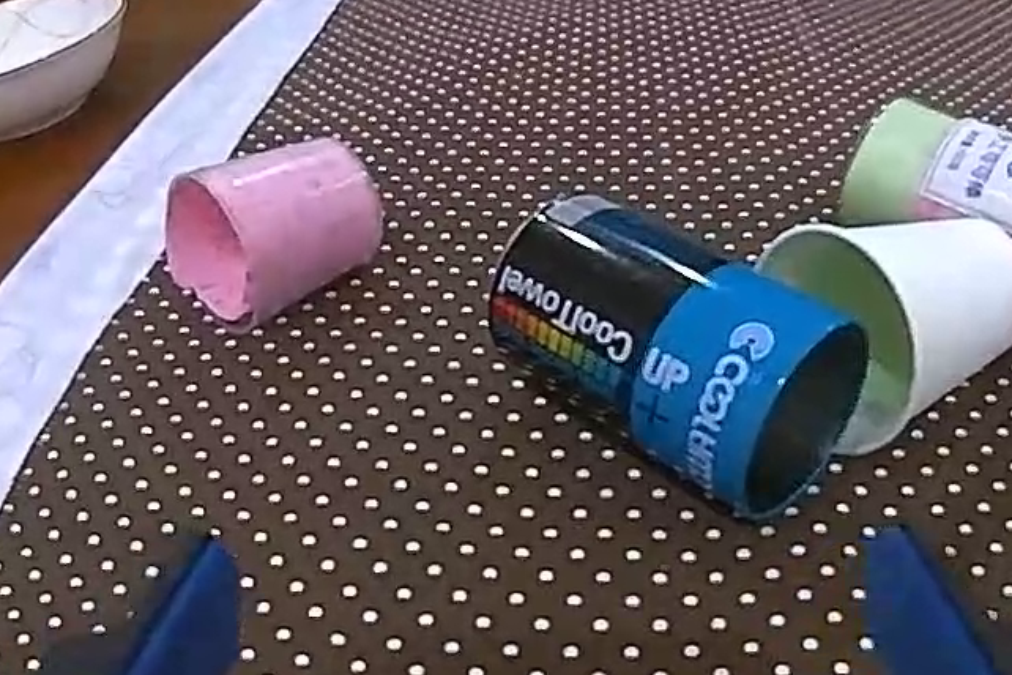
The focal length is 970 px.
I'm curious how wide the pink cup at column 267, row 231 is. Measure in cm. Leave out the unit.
5.8
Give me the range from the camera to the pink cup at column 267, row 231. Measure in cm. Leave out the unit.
34.7
